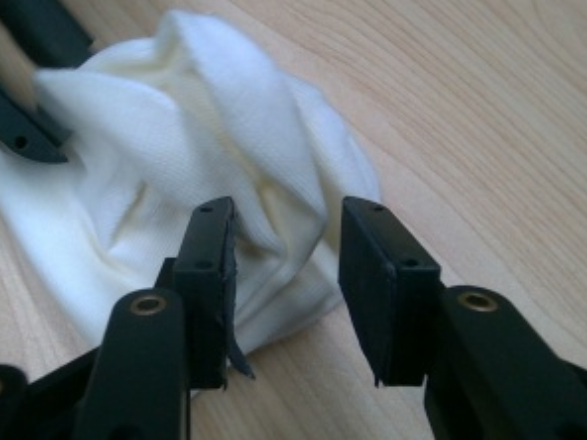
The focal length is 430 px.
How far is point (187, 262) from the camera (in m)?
0.068
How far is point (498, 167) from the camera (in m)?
0.146
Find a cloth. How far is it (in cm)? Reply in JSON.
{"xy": [199, 127], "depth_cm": 8.4}
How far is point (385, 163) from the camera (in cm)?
14.4
